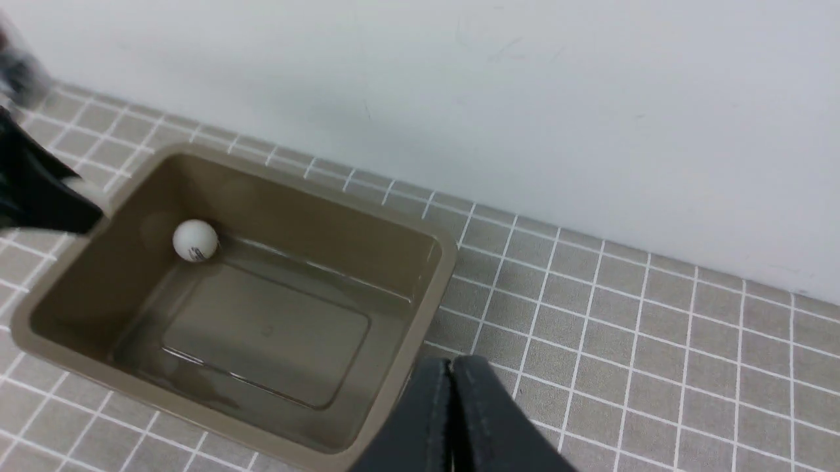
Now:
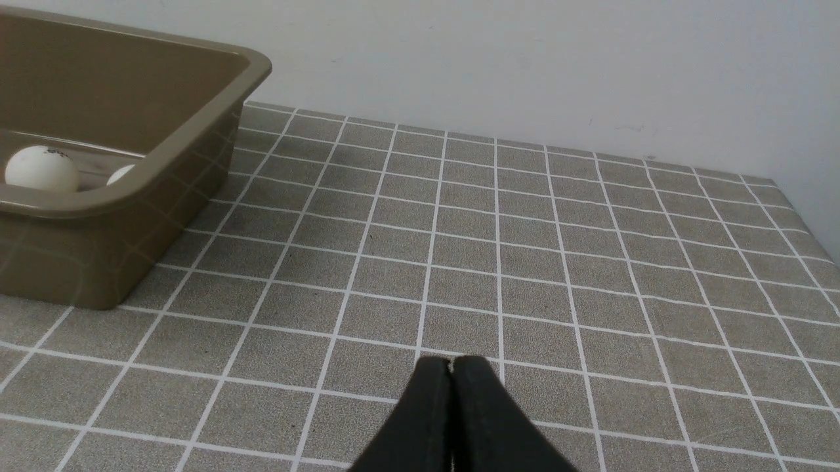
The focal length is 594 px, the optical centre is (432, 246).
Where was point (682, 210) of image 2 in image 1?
[810, 376]
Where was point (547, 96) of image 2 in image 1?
[705, 236]
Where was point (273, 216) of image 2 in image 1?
[451, 355]
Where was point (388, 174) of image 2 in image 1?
[544, 305]
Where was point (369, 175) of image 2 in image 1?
[528, 306]
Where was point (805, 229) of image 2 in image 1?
out of view
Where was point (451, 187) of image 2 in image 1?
[597, 328]
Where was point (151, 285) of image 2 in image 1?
hidden
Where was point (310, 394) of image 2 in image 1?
out of view
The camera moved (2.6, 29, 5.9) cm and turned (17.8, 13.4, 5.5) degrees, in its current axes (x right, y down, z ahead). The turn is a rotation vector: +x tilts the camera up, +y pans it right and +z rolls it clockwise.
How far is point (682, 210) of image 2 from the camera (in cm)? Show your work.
Match in image 1: (810, 376)
Lens distortion: small
Without the rotation = (810, 376) rotated by (-17.8, -13.4, -5.5) degrees = (684, 529)
Shift in y = 529 - 210 = 319 px
Pixels from centre = 529 - 246 = 283 px
Depth = (focal length * move down - pixels from centre * move ahead) / shift = (594 * 29 - 283 * 5.9) / 319 = (17226 - 1669.7) / 319 = 15556.3 / 319 = 48.8 cm
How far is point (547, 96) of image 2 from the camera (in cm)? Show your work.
Match in image 1: (705, 236)
Lens distortion: small
Without the rotation = (705, 236) rotated by (-17.8, -13.4, -5.5) degrees = (563, 401)
Shift in y = 401 - 96 = 305 px
Pixels from centre = 401 - 246 = 155 px
Depth = (focal length * move down - pixels from centre * move ahead) / shift = (594 * 29 - 155 * 5.9) / 305 = (17226 - 914.5) / 305 = 16311.5 / 305 = 53.5 cm
